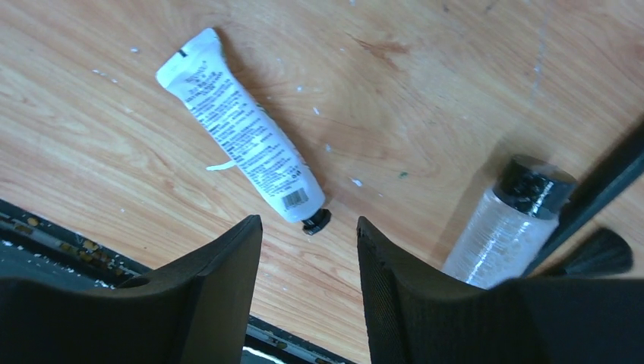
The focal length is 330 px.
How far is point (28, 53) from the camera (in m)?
0.166
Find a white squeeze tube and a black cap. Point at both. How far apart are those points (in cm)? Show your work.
White squeeze tube: at (195, 76), depth ≈ 15.3 cm
Black cap: at (535, 186), depth ≈ 14.6 cm
Offset across the image ≈ 16.4 cm
Depth offset = 15.3 - 14.6 = 0.7 cm
Distance = √(offset across the image² + depth offset²) = √(16.4² + 0.7²) = 16.4 cm
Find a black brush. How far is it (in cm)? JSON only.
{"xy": [600, 258], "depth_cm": 18.3}
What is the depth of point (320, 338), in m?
0.251
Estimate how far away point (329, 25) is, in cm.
14.9
